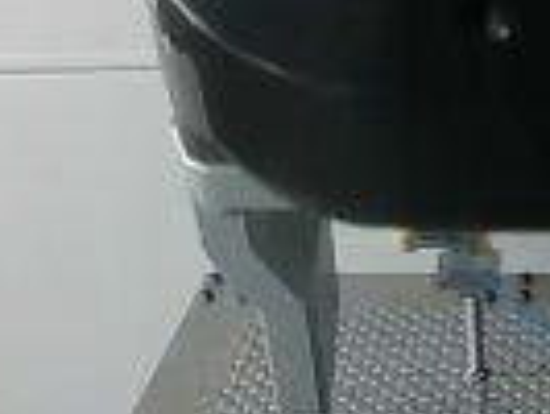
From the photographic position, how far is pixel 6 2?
5.958ft

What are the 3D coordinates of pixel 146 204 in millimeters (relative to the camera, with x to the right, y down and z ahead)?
(-163, -1, 1668)

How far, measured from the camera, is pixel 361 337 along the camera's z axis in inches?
39.21

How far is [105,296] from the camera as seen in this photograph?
1.749 meters

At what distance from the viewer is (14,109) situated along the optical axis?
5.404 ft

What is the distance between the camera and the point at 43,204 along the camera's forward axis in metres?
1.702

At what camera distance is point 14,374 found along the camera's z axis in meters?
1.846

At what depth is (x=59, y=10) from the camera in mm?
1764

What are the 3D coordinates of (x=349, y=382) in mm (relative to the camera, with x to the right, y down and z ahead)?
(55, 132, 940)

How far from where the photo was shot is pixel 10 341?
1818 millimetres

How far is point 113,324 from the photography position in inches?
69.60
